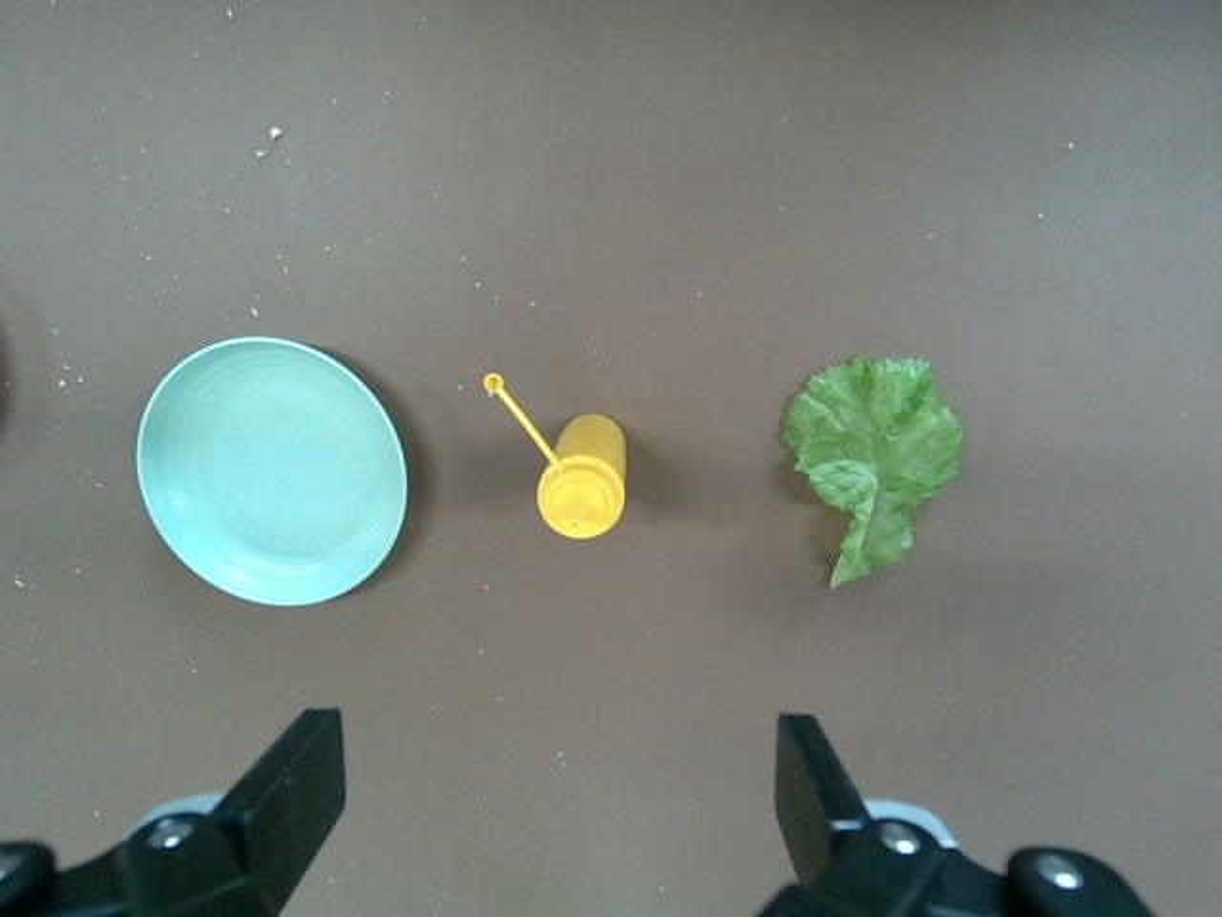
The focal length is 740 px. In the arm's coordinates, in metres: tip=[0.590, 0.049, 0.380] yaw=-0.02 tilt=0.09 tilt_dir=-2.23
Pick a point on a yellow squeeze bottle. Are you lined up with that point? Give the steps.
Yellow squeeze bottle: at (579, 478)
Where the gripper would land: (614, 490)
Offset right in the image ~ -0.018 m
Offset up in the image ~ 0.008 m
Image right, in the arm's axes = (cos(yaw), sin(yaw)) = (cos(-0.02), sin(-0.02)) = (1.000, -0.020)
Image up, in the arm's axes = (-sin(yaw), cos(yaw)) = (0.020, 1.000)
Move = offset right * image right + offset up * image up = -0.018 * (1.000, -0.020) + 0.008 * (0.020, 1.000) = (-0.018, 0.008) m
Goal = tip + move = (0.590, 0.049) + (-0.018, 0.008) = (0.572, 0.057) m
Distance to move = sqrt((-0.018)**2 + 0.008**2) = 0.01970 m
Lined up (within 0.02 m)? 0.01970 < 0.02, so yes
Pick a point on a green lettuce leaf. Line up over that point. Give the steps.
Green lettuce leaf: at (873, 449)
Where the gripper would land: (614, 490)
Offset right in the image ~ 0.177 m
Offset up in the image ~ -0.002 m
Image right, in the arm's axes = (cos(yaw), sin(yaw)) = (cos(-0.02), sin(-0.02)) = (1.000, -0.020)
Image up, in the arm's axes = (-sin(yaw), cos(yaw)) = (0.020, 1.000)
Move = offset right * image right + offset up * image up = 0.177 * (1.000, -0.020) + (-0.002) * (0.020, 1.000) = (0.177, -0.006) m
Goal = tip + move = (0.590, 0.049) + (0.177, -0.006) = (0.767, 0.043) m
Distance to move = sqrt(0.177**2 + (-0.006)**2) = 0.177 m
Lined up already (within 0.02 m)? 0.177 >= 0.02, so no
